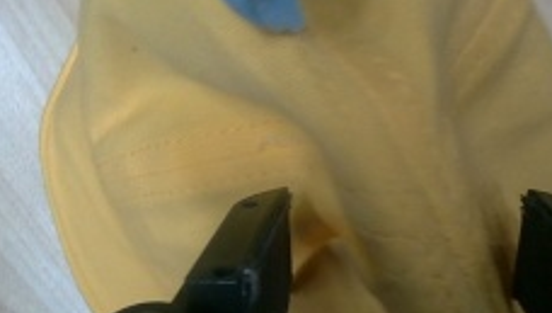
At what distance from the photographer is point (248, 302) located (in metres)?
0.07

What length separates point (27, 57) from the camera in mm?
199

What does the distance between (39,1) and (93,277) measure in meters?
0.10

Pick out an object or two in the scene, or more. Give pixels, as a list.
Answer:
- yellow cap (374, 195)

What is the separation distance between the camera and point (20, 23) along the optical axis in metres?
0.20

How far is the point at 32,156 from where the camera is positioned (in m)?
0.20

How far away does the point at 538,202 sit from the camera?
0.303 feet

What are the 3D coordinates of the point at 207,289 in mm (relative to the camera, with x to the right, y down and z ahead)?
(-9, 18, 72)

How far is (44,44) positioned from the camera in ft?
0.65

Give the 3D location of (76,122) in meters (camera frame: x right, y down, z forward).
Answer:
(-0.067, -0.011, 0.194)

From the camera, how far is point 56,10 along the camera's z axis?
0.20 m

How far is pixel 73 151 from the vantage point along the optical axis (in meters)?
0.20
